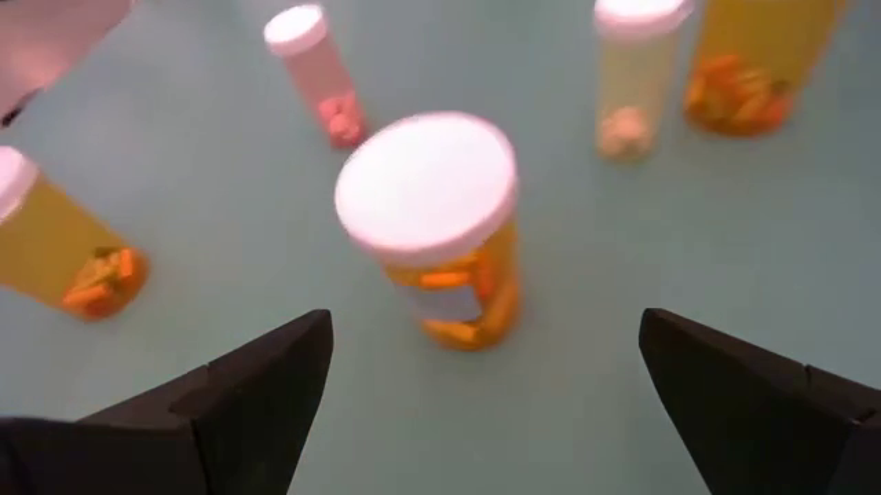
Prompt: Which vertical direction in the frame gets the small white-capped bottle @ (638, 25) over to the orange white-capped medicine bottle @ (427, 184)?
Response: Down.

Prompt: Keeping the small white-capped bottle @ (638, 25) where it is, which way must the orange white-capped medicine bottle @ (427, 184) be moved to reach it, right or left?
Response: Right.

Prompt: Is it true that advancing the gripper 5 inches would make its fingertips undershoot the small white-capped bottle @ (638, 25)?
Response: No.

